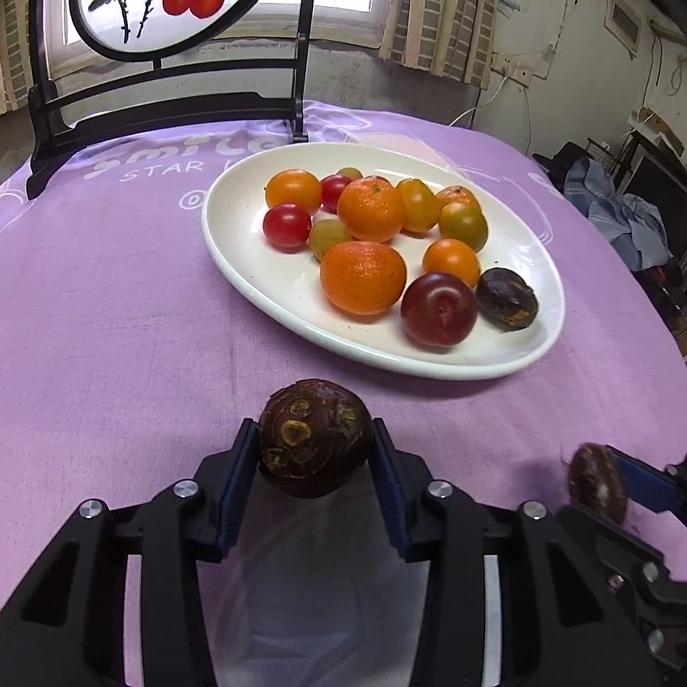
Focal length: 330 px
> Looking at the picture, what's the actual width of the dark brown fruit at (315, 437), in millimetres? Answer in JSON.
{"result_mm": 39}
